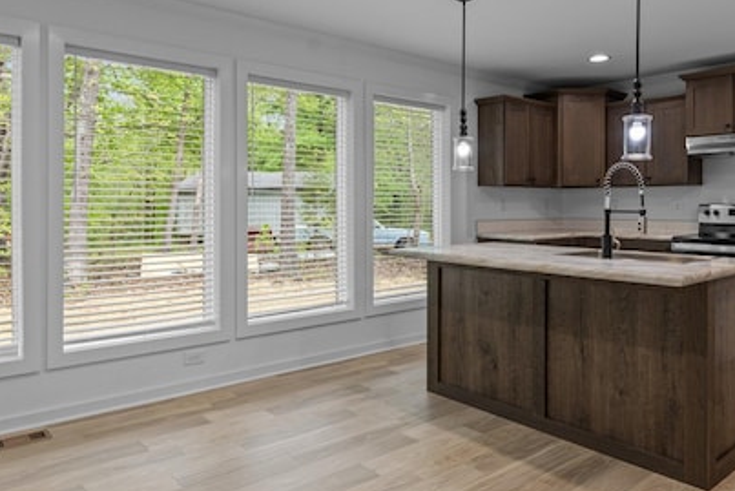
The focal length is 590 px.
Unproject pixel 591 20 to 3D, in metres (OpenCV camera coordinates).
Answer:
(1.57, -1.57, 3.99)

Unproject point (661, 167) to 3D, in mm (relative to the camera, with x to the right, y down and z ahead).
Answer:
(2804, -751, 5507)

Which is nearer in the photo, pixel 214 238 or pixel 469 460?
pixel 469 460

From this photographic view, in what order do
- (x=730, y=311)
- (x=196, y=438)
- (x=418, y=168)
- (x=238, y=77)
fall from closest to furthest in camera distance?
(x=730, y=311), (x=196, y=438), (x=238, y=77), (x=418, y=168)

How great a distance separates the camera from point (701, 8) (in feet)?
12.1

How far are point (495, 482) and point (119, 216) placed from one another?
2.63 meters

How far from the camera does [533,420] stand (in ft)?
10.8

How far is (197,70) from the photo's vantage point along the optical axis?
12.9 ft

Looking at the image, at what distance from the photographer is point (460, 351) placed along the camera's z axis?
371cm

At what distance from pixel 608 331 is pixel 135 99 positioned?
121 inches

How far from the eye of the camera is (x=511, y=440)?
10.3 ft

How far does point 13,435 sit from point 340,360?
85.8 inches

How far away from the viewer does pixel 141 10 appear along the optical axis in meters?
3.63

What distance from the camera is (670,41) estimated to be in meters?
4.46

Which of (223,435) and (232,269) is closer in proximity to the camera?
(223,435)

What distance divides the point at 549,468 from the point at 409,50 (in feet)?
11.1

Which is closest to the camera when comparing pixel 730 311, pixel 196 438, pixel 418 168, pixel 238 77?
pixel 730 311

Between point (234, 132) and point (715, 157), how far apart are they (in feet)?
14.3

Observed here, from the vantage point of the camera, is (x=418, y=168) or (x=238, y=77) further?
(x=418, y=168)

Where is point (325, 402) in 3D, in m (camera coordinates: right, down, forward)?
(-0.25, 0.96, 3.76)

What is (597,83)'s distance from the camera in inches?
238

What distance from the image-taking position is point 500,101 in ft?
17.9

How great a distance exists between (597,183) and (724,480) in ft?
11.9
